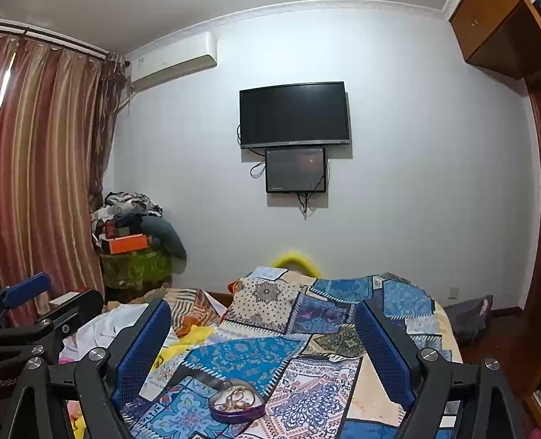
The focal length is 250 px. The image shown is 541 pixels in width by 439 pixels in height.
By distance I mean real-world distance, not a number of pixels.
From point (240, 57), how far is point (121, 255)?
1.729 m

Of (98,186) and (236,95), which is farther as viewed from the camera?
(98,186)

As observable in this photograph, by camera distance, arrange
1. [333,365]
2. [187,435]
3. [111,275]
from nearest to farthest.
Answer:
[187,435] < [333,365] < [111,275]

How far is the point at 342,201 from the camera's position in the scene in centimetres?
159.8

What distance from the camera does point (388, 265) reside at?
5.133ft

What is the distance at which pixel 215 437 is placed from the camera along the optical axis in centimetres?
28.4

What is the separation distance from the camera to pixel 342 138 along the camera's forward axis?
4.885 feet

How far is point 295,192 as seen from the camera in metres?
1.604

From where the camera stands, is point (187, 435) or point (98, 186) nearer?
point (187, 435)

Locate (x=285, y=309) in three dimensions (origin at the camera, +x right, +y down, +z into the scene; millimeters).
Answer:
(55, 308, 821)

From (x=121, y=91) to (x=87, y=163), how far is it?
0.845 m

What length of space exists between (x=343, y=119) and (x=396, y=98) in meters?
0.449

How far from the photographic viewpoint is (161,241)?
5.707ft

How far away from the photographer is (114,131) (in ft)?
6.578

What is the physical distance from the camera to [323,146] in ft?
5.033

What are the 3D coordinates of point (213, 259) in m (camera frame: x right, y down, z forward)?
(-0.443, 0.309, 1.880)

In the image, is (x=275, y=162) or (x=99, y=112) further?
(x=99, y=112)

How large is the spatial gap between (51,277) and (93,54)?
203.8cm

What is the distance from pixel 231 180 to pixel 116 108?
57.89 inches

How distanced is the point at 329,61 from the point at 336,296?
155.1 cm

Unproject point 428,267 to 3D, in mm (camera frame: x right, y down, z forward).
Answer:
(1117, 319, 1486)

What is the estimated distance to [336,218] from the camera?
5.324ft

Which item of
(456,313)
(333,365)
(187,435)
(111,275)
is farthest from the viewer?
(111,275)
